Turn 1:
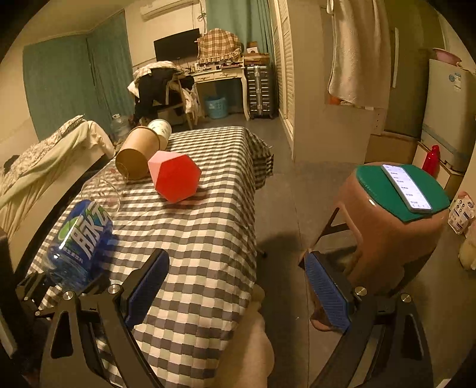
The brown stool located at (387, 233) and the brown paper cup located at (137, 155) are 484 mm apart.
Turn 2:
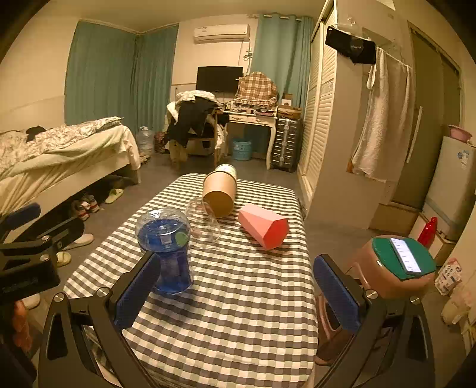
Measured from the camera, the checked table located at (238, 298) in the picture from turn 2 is 239 mm away.
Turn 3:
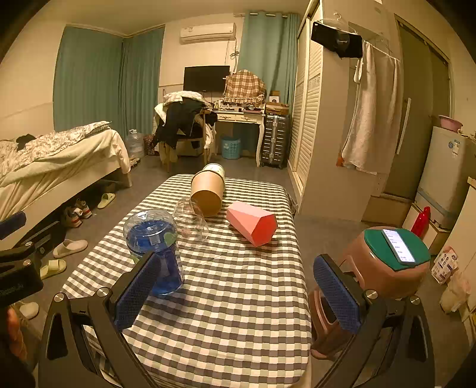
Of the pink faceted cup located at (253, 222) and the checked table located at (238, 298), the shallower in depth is the checked table.
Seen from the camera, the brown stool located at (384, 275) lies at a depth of 335 mm.
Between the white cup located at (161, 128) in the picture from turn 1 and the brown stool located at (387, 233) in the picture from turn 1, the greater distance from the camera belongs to the white cup.
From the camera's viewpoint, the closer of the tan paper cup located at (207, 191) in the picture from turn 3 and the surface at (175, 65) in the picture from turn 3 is the tan paper cup located at (207, 191) in the picture from turn 3.
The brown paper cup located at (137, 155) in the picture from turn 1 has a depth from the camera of 300 mm.
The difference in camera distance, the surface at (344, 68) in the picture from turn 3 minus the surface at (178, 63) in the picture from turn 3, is -1494 mm.
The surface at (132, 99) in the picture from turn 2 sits 2863 mm from the camera.
